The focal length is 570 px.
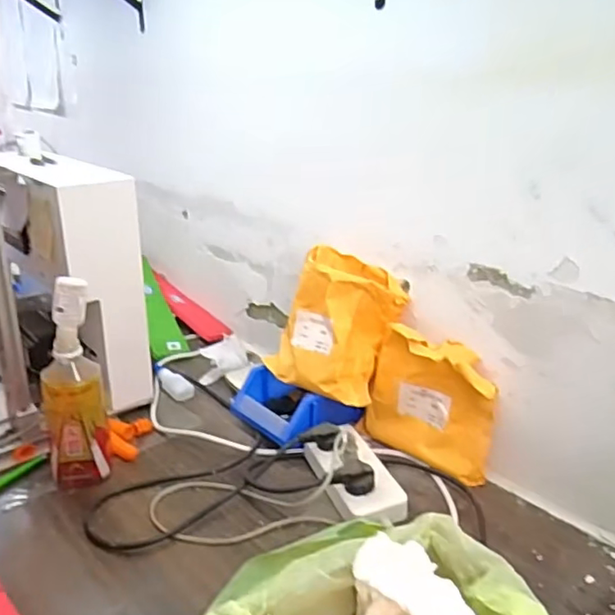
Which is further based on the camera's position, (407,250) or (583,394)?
(407,250)

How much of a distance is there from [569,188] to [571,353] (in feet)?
0.568

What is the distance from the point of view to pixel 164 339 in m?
1.021

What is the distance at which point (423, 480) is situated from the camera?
0.714 meters

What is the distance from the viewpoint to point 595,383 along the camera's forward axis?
0.601 meters

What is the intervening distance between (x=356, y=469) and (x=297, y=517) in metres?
0.087

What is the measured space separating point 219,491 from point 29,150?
0.605m

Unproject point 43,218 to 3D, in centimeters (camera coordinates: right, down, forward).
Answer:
(-33.2, -11.2, 72.1)

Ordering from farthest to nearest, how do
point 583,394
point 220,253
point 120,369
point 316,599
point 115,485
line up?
point 220,253
point 120,369
point 115,485
point 583,394
point 316,599

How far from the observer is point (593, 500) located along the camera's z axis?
62.8 centimetres

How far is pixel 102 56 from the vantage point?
1218 millimetres

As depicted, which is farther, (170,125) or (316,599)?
(170,125)

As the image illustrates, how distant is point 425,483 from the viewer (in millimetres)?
710

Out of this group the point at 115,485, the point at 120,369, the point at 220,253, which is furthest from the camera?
the point at 220,253

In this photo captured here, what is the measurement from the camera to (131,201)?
0.733m

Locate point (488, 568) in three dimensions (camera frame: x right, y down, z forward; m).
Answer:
(0.150, 0.216, 0.474)

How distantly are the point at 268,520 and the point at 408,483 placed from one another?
186 mm

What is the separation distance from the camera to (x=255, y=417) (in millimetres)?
774

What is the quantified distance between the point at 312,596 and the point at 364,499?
0.684ft

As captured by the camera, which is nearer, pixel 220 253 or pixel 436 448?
pixel 436 448

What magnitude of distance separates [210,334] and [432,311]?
1.578 ft

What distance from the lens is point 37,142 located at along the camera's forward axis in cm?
90.6

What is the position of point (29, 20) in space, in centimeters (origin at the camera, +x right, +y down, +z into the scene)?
(-70.3, -72.5, 144.6)
